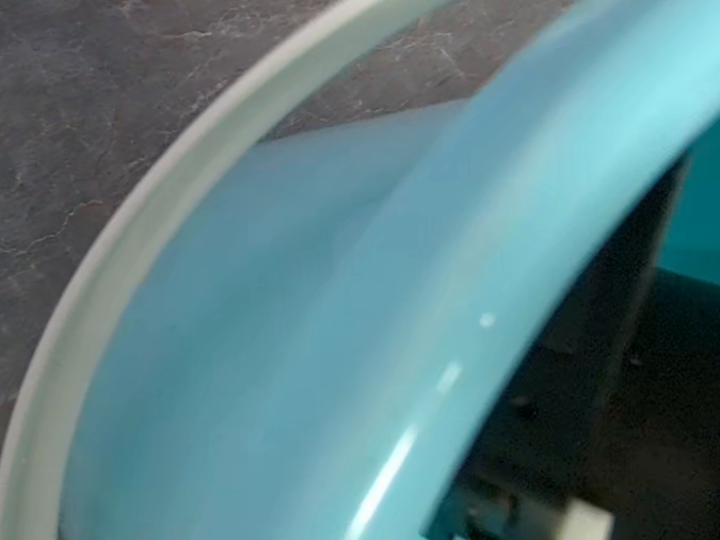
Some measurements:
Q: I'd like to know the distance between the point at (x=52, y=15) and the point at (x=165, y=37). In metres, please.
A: Roughly 0.051 m in a straight line.
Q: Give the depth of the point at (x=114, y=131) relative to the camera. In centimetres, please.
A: The depth is 29.3 cm.
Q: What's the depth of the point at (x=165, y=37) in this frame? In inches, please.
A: The point at (x=165, y=37) sits about 12.4 in away.
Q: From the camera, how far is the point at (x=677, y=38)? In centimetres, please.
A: The depth is 6.9 cm.
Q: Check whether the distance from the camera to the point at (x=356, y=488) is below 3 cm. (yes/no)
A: No
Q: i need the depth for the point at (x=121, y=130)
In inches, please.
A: It's roughly 11.6 in from the lens.
